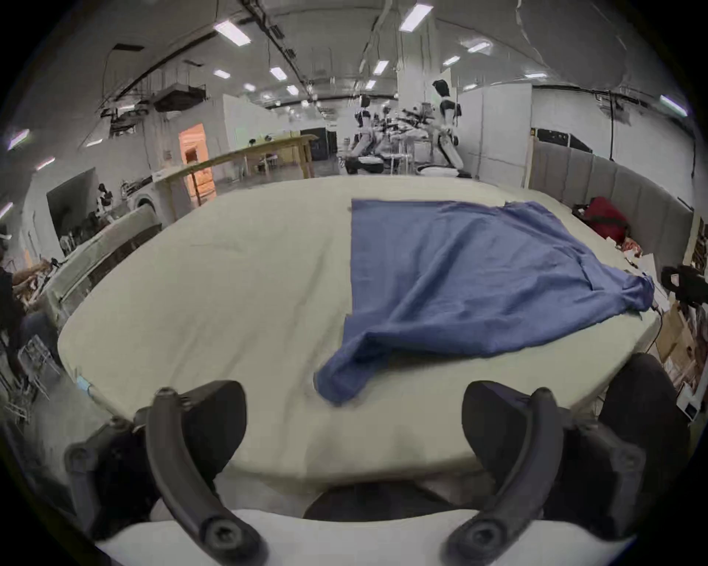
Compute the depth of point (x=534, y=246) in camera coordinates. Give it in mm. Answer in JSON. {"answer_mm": 311}
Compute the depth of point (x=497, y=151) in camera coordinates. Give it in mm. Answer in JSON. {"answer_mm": 2189}
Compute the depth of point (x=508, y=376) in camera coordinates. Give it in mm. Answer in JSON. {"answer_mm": 134}
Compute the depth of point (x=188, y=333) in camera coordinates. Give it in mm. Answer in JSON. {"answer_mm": 186}
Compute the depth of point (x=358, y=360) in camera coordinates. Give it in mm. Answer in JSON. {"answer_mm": 159}
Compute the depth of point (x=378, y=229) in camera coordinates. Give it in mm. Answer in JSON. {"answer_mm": 364}
